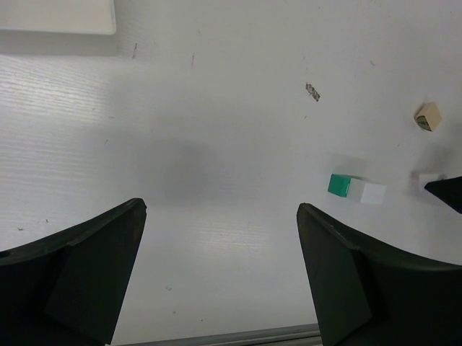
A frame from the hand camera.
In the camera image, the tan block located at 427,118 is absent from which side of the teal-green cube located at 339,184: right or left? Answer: left
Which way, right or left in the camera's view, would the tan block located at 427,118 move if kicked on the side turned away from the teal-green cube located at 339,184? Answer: left
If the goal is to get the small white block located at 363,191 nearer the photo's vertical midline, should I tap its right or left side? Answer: right
